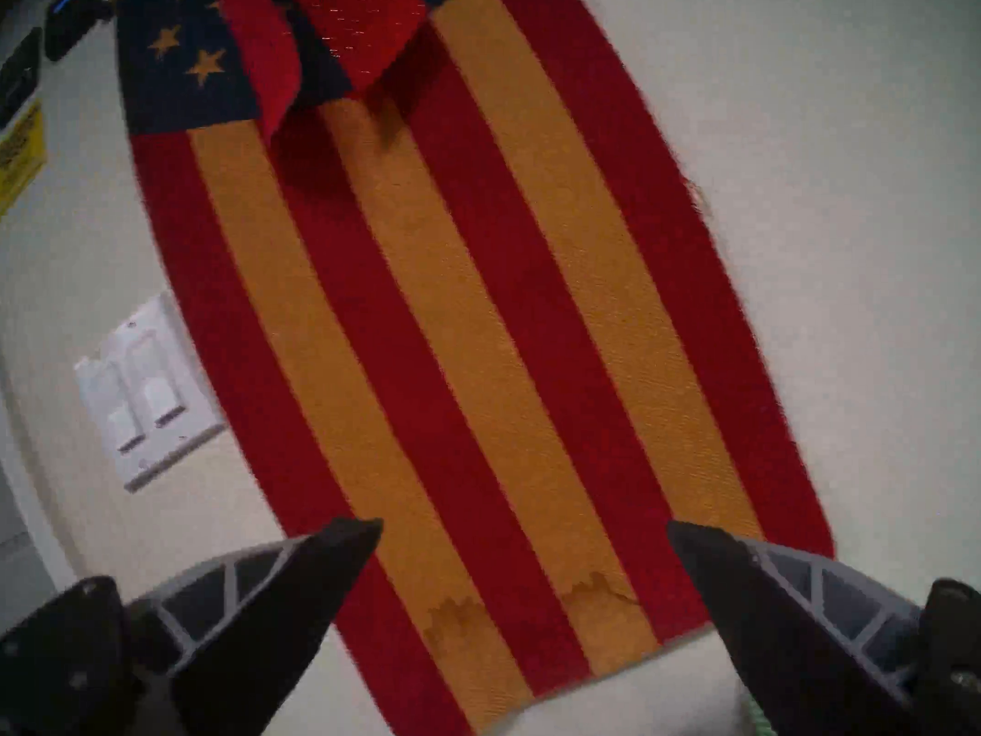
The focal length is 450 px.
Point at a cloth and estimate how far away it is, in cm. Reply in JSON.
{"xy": [464, 314], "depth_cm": 28.9}
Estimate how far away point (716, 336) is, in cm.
28.5
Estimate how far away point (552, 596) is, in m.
0.308
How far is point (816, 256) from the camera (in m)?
0.286
